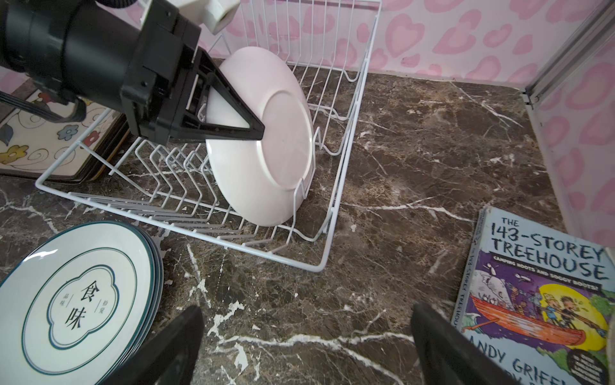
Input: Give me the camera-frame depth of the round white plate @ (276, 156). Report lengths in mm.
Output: 248 mm.
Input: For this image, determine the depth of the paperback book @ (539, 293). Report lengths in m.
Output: 0.248 m.
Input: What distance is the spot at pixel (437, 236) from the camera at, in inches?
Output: 12.1 in.
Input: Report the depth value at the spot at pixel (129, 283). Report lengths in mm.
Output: 281 mm.
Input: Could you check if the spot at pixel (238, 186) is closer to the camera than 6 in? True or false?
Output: False.
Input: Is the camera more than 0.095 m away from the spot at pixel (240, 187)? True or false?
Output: True.
